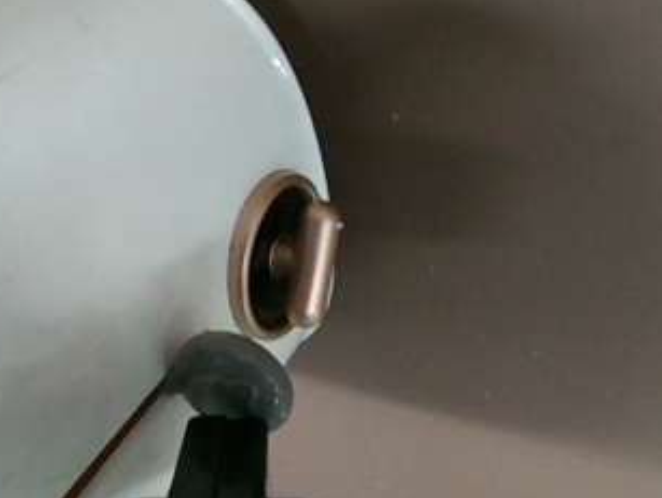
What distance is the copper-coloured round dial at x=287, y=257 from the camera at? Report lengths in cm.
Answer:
Around 19.5 centimetres.
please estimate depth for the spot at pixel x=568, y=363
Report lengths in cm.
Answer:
23.8 centimetres from the camera.
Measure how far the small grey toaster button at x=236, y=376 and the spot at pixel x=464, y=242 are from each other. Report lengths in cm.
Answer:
Estimated: 9.3 centimetres.
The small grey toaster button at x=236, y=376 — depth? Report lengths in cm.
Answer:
About 15.7 centimetres.
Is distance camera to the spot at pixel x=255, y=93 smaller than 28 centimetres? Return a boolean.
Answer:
True
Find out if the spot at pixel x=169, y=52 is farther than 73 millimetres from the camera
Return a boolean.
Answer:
True
